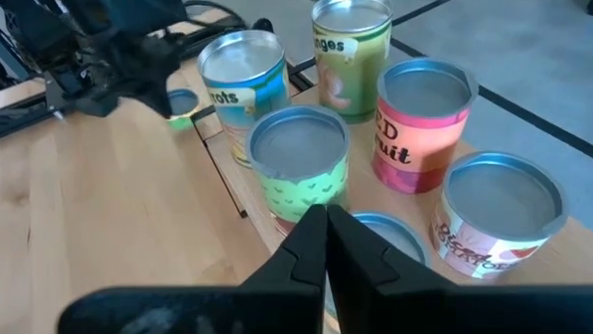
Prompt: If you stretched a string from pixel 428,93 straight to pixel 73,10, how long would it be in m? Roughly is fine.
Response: 0.39 m

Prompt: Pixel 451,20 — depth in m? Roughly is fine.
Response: 2.22 m

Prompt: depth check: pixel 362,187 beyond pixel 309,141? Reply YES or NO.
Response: YES

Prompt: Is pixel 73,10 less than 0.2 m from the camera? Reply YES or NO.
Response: NO

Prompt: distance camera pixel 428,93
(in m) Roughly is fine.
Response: 0.22 m

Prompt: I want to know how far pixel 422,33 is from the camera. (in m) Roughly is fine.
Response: 2.17 m

